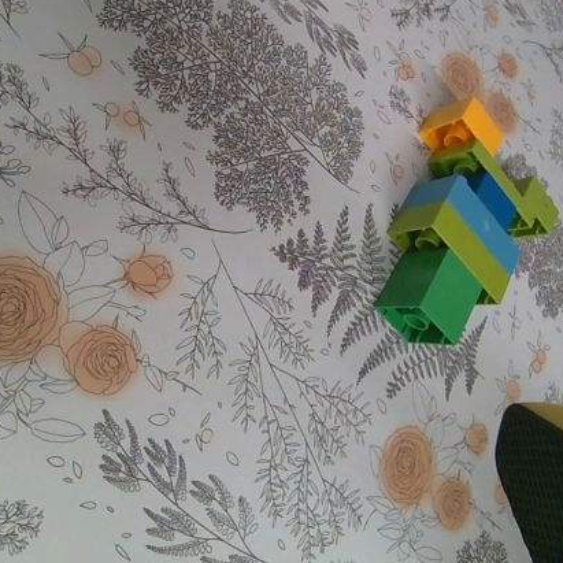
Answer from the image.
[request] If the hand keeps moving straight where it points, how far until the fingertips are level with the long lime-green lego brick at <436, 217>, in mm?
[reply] About 179 mm.
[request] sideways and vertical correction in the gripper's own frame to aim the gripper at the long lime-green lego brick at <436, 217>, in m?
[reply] Right 0.104 m, then down 0.038 m.
